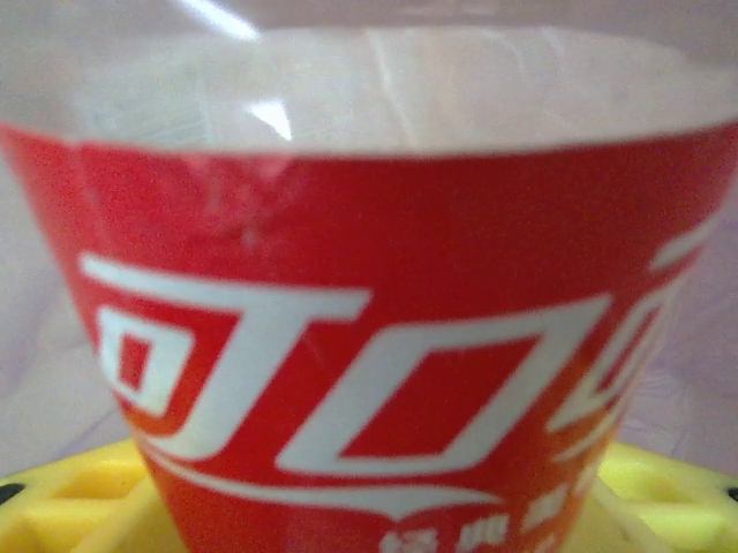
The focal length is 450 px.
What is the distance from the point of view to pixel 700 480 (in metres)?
0.065

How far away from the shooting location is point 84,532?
0.059m

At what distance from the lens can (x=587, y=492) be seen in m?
0.064

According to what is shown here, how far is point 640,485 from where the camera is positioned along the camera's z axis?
0.071m

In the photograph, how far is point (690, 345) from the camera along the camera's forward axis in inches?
8.63

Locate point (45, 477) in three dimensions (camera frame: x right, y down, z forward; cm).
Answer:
(-4.7, 3.0, 6.6)

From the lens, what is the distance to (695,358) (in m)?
0.218

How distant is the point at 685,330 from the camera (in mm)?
221

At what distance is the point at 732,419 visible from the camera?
0.690 ft

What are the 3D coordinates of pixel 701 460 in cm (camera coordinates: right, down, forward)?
(15.8, 8.7, 21.1)

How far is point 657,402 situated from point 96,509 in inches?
9.54

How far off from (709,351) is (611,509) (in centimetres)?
20.7

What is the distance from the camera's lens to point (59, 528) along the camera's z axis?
0.195 feet

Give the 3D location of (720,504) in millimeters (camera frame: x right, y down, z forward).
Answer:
(47, 30, 59)
